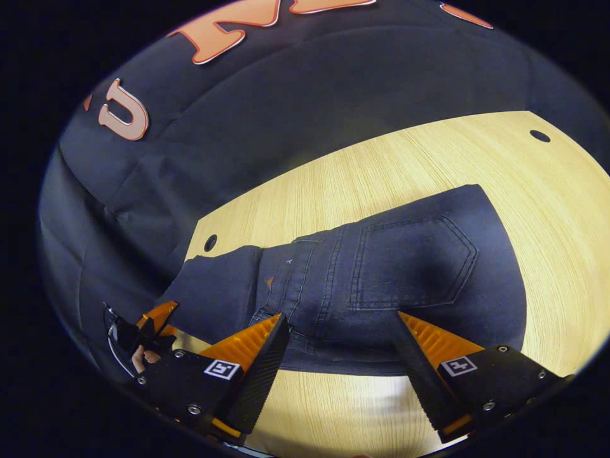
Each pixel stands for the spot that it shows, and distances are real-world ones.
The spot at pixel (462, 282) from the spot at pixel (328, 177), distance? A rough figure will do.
They're about 34 cm apart.
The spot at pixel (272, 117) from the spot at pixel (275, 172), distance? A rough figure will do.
They're about 19 cm apart.
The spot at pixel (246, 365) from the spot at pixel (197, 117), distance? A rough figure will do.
They're about 51 cm apart.
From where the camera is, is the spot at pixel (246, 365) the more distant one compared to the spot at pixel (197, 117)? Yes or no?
No
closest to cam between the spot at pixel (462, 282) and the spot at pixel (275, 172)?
That would be the spot at pixel (462, 282).
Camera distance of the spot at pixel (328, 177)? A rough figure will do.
41 cm or so.
